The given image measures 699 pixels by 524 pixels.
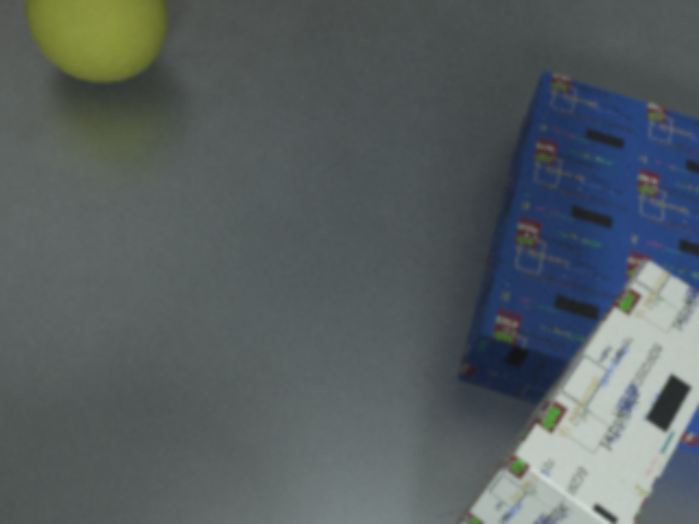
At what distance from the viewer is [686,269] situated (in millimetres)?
445

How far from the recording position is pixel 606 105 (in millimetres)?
509

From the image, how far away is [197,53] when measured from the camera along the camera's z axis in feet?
1.855

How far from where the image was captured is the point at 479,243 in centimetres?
50.5

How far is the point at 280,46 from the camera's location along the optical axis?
0.578 meters

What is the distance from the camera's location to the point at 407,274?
19.16 inches

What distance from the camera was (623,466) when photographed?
233 mm
